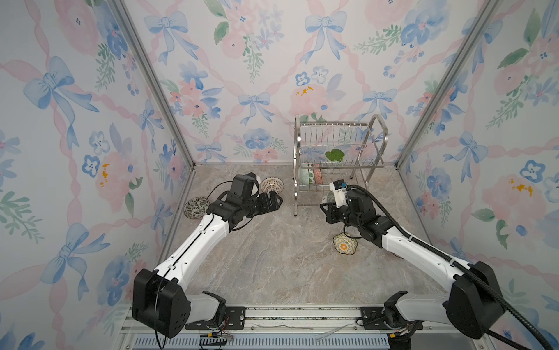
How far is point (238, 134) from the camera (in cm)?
112.0
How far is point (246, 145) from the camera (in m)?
1.177
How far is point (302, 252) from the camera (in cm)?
91.0
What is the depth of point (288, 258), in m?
0.893
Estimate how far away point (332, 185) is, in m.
0.756
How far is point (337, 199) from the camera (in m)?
0.742
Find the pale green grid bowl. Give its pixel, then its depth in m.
(303, 172), 1.018 m
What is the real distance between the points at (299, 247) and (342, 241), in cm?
18.5
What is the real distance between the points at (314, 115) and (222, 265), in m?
0.783
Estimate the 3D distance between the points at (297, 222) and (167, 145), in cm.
71.6
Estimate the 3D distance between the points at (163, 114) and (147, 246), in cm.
57.7
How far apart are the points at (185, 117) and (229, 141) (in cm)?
23.0
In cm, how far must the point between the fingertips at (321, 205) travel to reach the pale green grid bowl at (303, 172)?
23.2
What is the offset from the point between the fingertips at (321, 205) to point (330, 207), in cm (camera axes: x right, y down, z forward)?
1.0, -0.2, -11.0
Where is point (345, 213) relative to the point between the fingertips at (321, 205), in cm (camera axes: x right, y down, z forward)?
5.5, 1.6, -13.2
